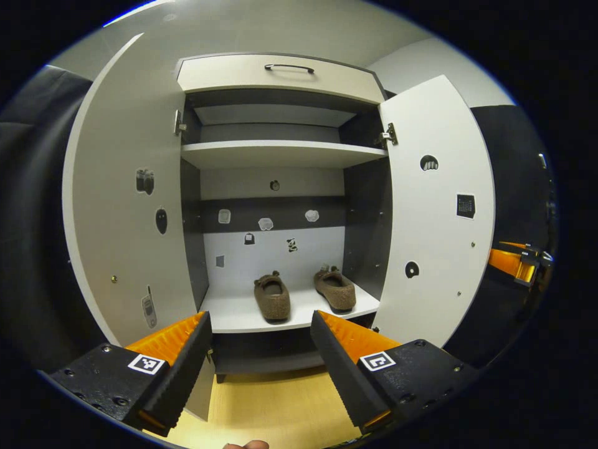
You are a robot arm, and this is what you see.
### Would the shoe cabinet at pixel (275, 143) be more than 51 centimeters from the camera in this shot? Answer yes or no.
no

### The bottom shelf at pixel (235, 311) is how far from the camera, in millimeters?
449 millimeters

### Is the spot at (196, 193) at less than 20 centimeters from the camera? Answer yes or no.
no

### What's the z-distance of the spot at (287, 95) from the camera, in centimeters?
38.7 centimeters

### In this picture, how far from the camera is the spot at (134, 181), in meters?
0.162 meters

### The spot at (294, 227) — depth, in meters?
0.658 meters

